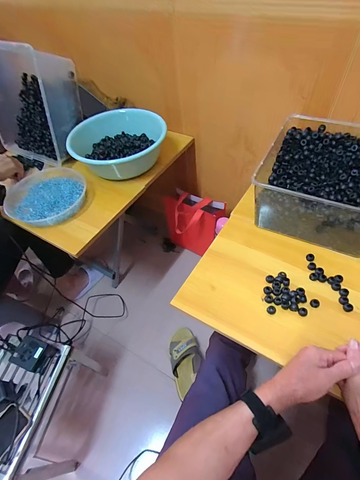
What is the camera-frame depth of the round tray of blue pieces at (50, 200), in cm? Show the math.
Edge pixels: (3, 205), (86, 190)
Physical size across the view ≈ 25.3 cm
Size in pixels = sqrt((86 - 3)^2 + (205 - 190)^2) = 84 px
Focal length ≈ 250 px
Depth = focal length * physical size / size in pixels = 250 * 25.3 / 84 = 75.3 cm
